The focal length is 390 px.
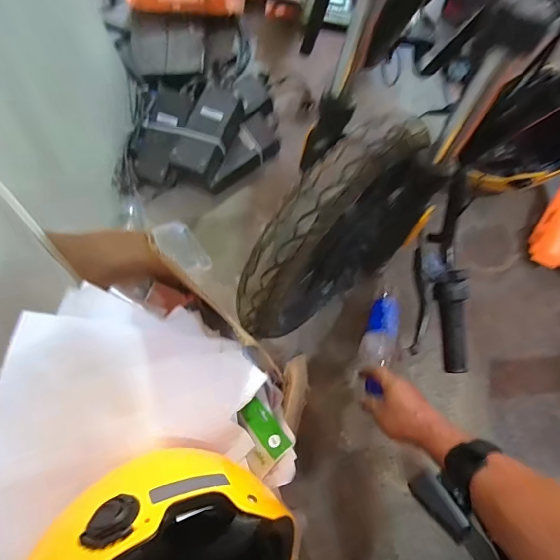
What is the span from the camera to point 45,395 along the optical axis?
15.51 inches

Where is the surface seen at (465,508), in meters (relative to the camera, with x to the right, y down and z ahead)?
(0.190, 0.234, 0.403)

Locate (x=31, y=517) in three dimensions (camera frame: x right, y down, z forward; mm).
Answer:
(-241, 231, 383)

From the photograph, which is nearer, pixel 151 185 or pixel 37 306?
pixel 37 306

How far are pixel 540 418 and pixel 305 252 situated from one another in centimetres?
59.6

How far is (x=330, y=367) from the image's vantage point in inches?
29.81

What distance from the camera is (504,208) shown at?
77.9cm

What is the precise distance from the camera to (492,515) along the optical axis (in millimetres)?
378

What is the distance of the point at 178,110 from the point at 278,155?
21.7 cm

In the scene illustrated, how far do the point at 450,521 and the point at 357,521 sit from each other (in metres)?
0.348

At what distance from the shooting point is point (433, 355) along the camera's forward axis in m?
0.739

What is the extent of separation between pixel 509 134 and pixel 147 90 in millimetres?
656

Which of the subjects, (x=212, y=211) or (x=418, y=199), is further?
(x=212, y=211)

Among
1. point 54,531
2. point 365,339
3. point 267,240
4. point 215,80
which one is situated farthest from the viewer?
point 215,80

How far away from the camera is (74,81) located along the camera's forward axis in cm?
59.4

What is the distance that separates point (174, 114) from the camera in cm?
75.1

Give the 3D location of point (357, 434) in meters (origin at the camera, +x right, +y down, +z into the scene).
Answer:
(0.143, 0.285, 0.721)

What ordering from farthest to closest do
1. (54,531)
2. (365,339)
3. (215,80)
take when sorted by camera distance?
(215,80), (365,339), (54,531)

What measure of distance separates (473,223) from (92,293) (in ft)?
2.295

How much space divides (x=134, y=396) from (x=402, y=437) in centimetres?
32.2

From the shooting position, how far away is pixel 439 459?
0.449 meters

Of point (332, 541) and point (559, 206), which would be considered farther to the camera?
point (559, 206)

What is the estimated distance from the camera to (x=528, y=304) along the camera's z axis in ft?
2.507
